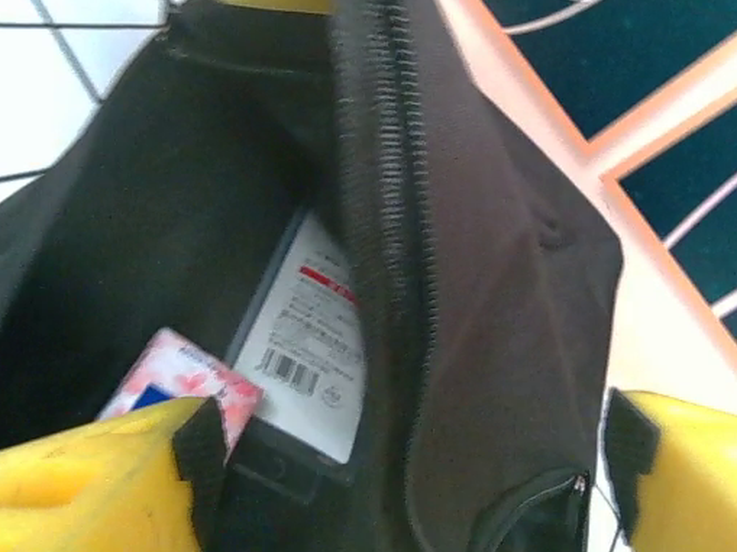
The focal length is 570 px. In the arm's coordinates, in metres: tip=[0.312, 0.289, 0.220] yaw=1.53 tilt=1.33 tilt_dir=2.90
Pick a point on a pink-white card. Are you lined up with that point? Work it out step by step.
Pink-white card: pixel (173, 381)
Going straight down, the gripper lands: below the image
Offset right in the image ~ -0.002 m
Offset up in the image ~ 0.069 m
Image right, in the arm's axes = (cos(yaw), sin(yaw)) = (cos(1.53), sin(1.53)) = (0.041, 0.999)
Image up, in the arm's axes = (-sin(yaw), cos(yaw)) = (-0.999, 0.041)
Move = offset right * image right + offset up * image up = -0.002 * (0.041, 0.999) + 0.069 * (-0.999, 0.041) = (-0.069, 0.001) m
New position = tip + move = (0.312, 0.289) + (-0.069, 0.001) = (0.243, 0.290) m
Distance to move = sqrt((-0.069)**2 + 0.001**2) = 0.069 m
Lined up (within 0.02 m)? 0.069 >= 0.02, so no
